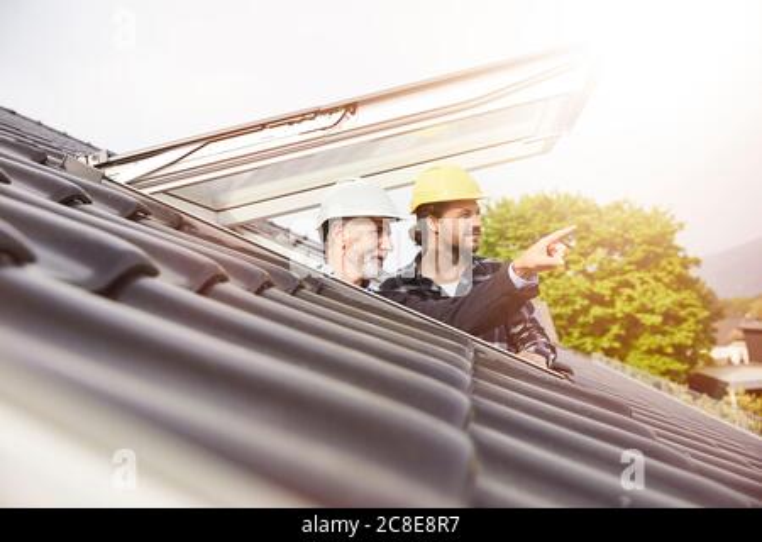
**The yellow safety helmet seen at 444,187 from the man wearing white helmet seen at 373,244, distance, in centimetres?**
34 cm

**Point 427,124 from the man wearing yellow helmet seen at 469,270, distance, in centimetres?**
70 cm

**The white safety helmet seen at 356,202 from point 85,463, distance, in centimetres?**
183 cm

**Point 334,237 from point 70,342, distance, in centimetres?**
176 cm

